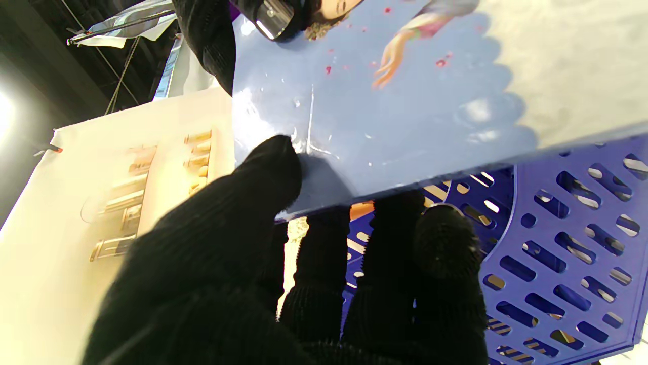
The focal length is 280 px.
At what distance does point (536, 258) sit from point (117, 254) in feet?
2.768

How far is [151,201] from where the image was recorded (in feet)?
2.616

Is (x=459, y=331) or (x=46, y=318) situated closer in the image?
(x=459, y=331)

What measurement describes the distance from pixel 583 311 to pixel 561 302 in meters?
0.026

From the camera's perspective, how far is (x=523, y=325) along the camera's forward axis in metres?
0.226

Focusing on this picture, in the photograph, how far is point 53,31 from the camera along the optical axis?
9.881ft

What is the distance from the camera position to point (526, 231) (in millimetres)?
201

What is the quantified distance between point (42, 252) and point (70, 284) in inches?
7.03

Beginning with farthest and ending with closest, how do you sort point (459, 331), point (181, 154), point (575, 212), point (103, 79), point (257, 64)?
point (103, 79) → point (181, 154) → point (575, 212) → point (257, 64) → point (459, 331)

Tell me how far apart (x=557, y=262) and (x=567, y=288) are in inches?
1.07

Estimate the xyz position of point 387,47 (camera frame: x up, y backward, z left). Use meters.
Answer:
(0.053, -0.102, -0.028)

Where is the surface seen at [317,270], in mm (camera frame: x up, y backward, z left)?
(-33, -117, -2)

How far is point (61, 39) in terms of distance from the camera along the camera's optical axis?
10.170 ft

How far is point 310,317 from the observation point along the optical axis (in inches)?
4.21

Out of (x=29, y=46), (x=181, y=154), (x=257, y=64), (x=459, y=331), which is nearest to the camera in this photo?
(x=459, y=331)

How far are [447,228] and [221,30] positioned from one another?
149 millimetres

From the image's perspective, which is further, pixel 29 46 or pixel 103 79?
pixel 103 79

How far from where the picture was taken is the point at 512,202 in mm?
197

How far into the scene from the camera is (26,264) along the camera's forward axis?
732 mm

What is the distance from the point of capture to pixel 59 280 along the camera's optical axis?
2.241ft

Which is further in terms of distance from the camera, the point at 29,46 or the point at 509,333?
the point at 29,46

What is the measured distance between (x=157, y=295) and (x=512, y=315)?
27.1 centimetres

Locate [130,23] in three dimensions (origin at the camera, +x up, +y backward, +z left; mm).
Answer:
(883, -1434, 956)
